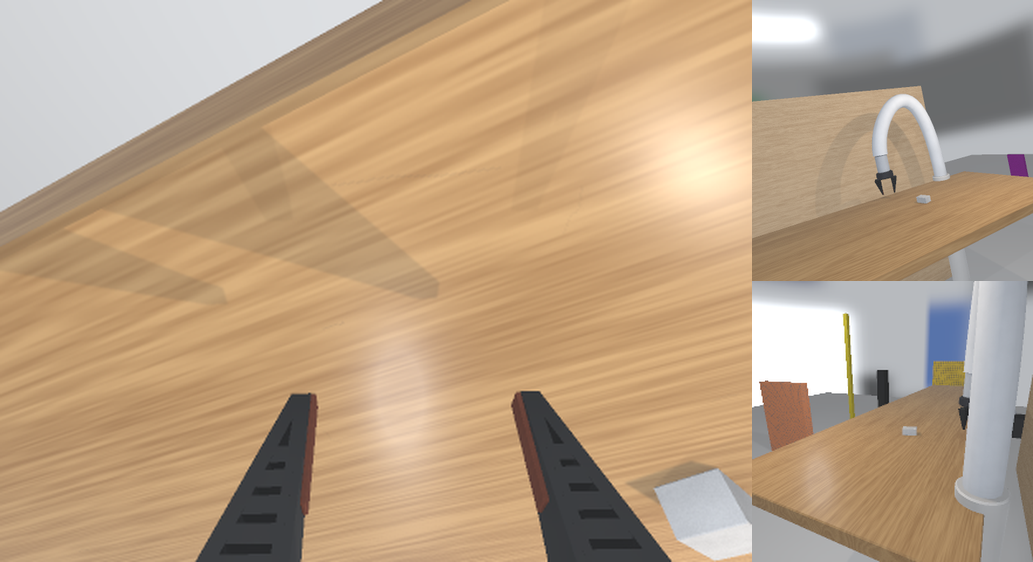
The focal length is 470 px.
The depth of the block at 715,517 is 0.19m.
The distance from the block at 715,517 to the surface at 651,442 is 0.05m.
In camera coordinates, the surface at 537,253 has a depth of 0.11m.
